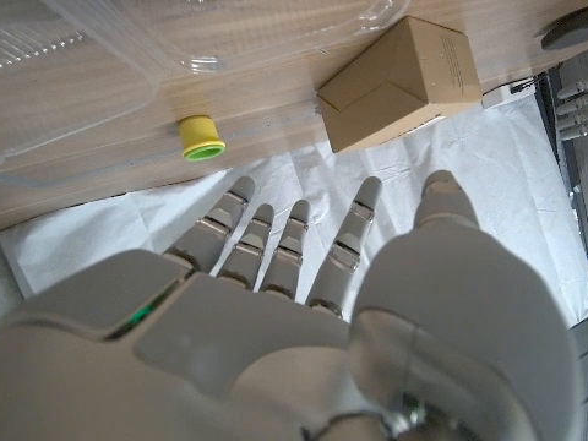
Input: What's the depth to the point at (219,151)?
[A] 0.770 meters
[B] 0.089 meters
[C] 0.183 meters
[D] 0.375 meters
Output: [D]
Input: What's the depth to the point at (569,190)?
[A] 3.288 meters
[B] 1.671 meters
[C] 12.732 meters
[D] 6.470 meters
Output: [B]
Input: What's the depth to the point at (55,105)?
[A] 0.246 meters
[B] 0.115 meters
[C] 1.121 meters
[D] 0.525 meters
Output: [A]
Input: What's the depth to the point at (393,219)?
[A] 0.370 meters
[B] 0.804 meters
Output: [B]
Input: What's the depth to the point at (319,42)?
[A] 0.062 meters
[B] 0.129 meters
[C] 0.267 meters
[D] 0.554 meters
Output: [C]
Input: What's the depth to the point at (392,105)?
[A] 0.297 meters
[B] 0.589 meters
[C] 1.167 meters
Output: [A]
